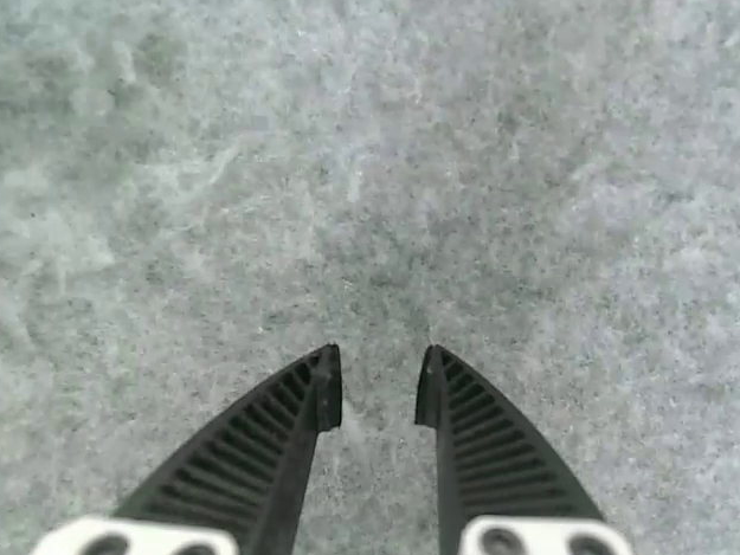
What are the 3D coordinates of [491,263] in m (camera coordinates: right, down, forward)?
(0.038, -0.004, 0.164)

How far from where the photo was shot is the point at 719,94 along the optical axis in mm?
173

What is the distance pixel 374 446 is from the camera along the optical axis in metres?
0.16

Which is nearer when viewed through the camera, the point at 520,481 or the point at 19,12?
the point at 520,481

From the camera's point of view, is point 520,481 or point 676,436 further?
point 676,436

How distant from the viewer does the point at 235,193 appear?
15.9 centimetres

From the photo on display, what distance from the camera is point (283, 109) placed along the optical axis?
0.16 meters

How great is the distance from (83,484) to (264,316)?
0.07 m

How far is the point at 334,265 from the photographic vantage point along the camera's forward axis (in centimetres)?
16.1

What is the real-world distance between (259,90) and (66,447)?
0.12 metres

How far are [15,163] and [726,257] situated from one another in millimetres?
218

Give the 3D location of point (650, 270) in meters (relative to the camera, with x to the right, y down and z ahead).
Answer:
(0.089, -0.002, 0.168)

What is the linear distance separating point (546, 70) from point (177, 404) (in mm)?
152

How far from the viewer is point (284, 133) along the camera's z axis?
161mm

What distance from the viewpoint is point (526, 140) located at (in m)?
0.17

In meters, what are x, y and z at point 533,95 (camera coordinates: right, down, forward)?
(0.052, -0.058, 0.168)

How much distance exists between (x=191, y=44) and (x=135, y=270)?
0.07m

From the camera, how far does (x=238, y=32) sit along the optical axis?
0.529ft

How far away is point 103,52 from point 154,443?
0.11m

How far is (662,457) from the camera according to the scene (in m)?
0.16
